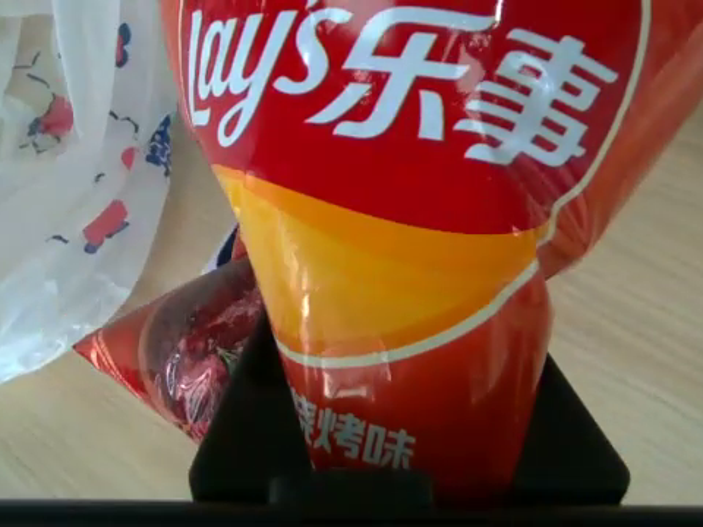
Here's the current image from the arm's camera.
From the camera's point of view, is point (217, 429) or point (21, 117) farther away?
Point (21, 117) lies farther out.
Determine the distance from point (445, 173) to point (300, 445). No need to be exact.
They're about 0.04 metres apart.
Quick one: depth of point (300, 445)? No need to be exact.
That's 0.07 metres.
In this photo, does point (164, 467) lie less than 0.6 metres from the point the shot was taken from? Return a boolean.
True
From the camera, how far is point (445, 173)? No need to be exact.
Estimated at 0.06 metres.
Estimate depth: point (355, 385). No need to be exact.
Around 0.06 metres.
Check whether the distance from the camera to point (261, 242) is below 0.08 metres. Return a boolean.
True
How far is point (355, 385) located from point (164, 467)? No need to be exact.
0.22 metres
